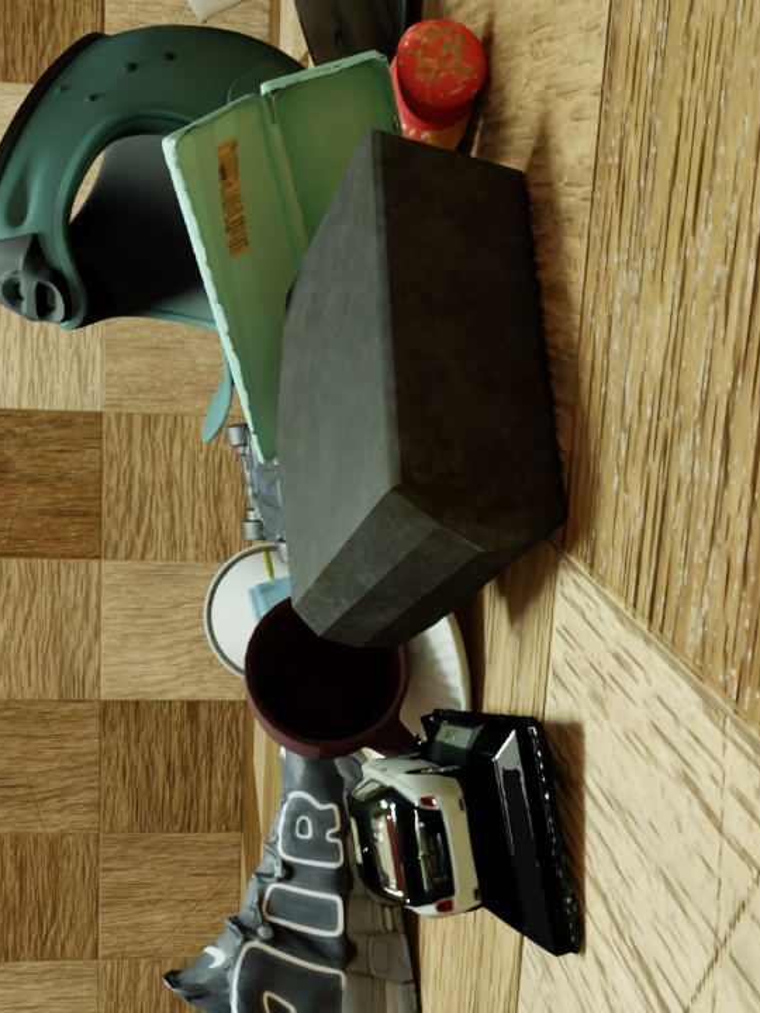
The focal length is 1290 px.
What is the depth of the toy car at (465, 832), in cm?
57.0
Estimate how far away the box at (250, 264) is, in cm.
68.5
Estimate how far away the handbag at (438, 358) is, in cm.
61.4
